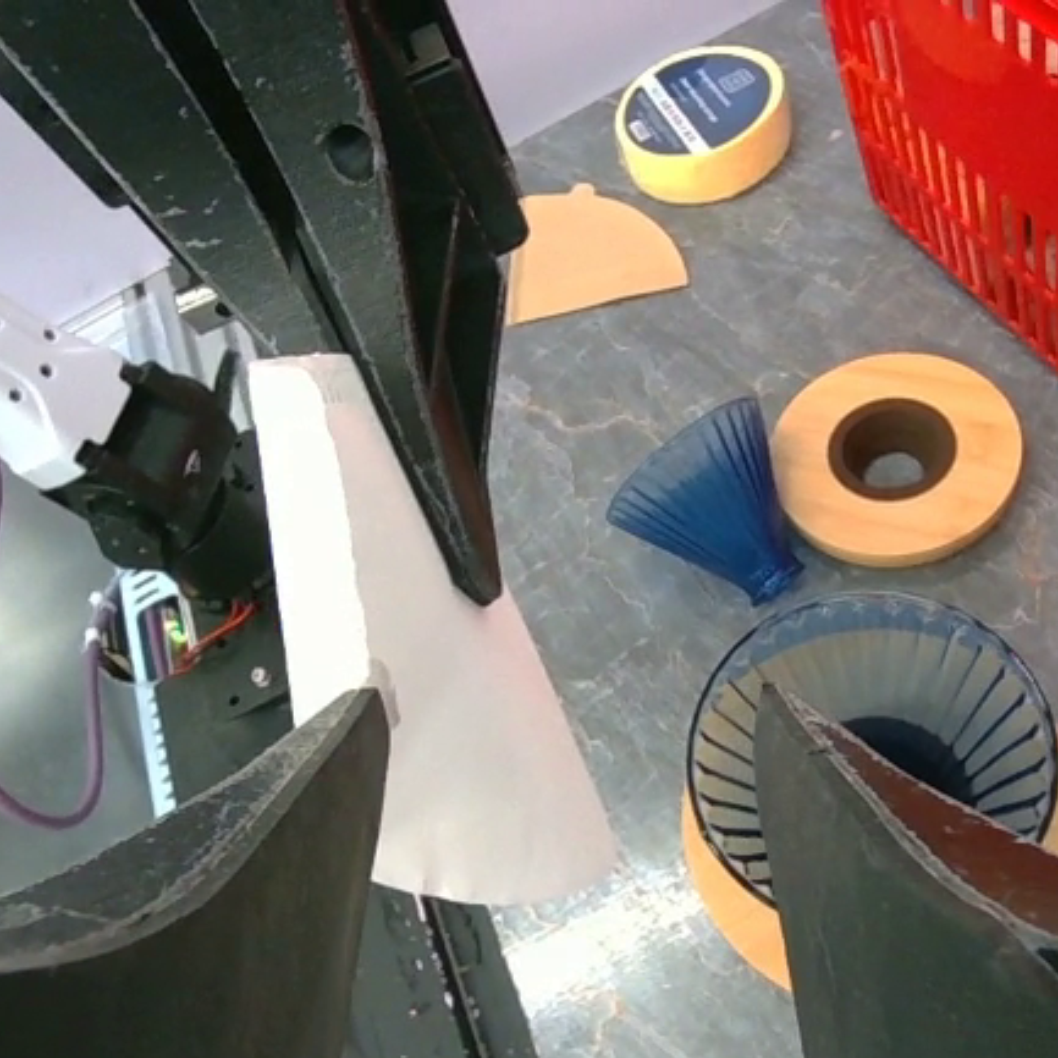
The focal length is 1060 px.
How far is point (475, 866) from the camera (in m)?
0.192
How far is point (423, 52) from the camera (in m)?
0.192
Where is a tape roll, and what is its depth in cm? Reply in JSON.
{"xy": [900, 404], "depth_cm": 52.8}
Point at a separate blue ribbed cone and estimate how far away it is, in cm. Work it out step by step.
Location: (697, 499)
Endpoints: (631, 532), (775, 494)
Size in the image = sqrt((775 - 631)^2 + (532 - 494)^2) = 149 px
Real size ≈ 7.1 cm
Distance = focal length * real size / size in the image = 1060 * 7.1 / 149 = 50.5 cm
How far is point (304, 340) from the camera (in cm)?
18.0
